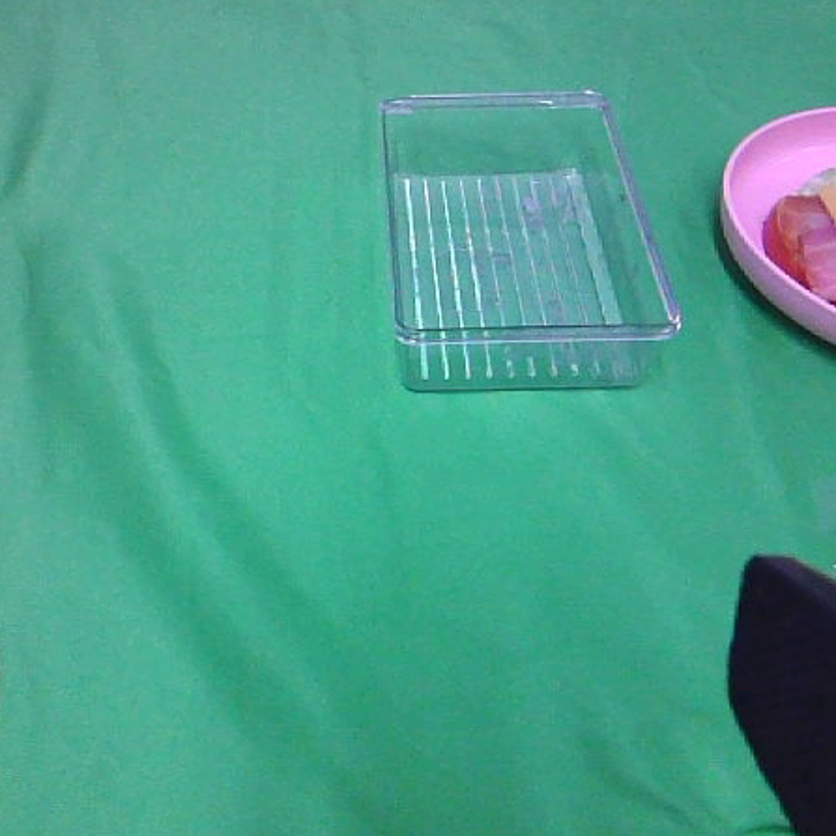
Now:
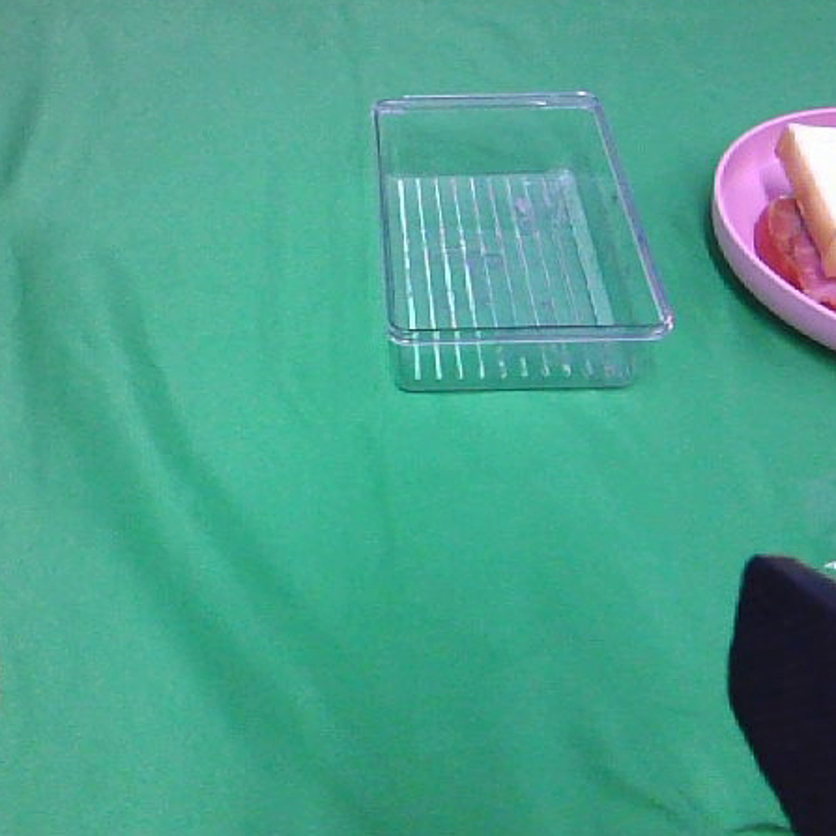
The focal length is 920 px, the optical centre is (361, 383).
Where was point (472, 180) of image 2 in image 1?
[479, 179]
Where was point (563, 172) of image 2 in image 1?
[571, 172]
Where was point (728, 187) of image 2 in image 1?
[736, 186]
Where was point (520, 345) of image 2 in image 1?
[528, 344]
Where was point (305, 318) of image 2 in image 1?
[312, 318]
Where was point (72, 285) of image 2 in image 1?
[79, 284]
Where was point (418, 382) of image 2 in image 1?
[425, 382]
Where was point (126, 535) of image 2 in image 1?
[133, 535]
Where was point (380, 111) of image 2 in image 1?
[387, 110]
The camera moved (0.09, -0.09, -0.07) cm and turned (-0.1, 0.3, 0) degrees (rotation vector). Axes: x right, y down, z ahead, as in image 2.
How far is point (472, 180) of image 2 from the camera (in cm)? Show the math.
In image 1: (479, 179)
Lens distortion: small
Corrected for the turn = (479, 179) rotated by (0.1, -0.3, 0) degrees = (474, 177)
Disparity in y = 177 − 180 = -3 px, too small to triangulate
Depth ≈ 57.2 cm
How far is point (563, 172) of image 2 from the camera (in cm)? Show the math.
In image 1: (571, 172)
Lens distortion: small
Corrected for the turn = (571, 172) rotated by (0.1, -0.3, 0) degrees = (566, 171)
Disparity in x = 566 − 563 = 3 px, too small to triangulate
Depth ≈ 57.5 cm
